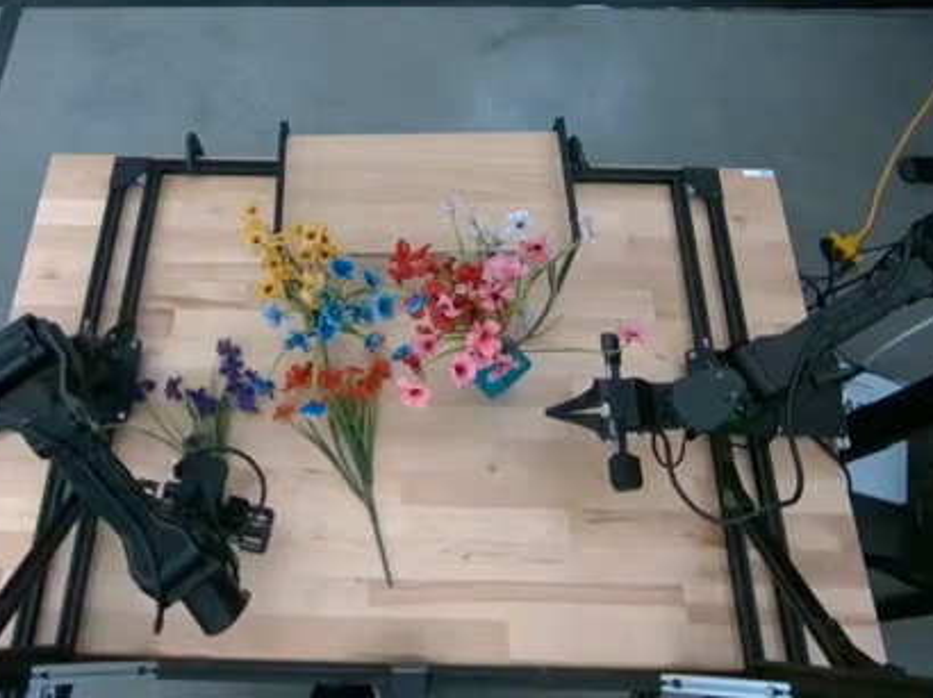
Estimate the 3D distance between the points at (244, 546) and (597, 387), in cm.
47.4
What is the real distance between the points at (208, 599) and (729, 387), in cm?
59.6
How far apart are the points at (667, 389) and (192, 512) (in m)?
0.573
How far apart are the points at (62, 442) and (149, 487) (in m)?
0.273
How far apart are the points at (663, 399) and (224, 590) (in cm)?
54.1
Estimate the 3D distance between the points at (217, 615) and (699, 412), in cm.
55.5
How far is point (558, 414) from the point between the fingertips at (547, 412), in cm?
1.7
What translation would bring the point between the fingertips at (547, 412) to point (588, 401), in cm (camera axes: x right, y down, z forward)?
4.4, -1.9, -2.8
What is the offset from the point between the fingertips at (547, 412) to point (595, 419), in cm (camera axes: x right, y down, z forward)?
4.9, 0.1, -4.3
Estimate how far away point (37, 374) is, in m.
0.676
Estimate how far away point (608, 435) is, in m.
0.867
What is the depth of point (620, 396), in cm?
81.4
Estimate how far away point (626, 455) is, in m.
0.839
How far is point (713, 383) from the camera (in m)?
0.765
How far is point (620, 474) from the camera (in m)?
0.835
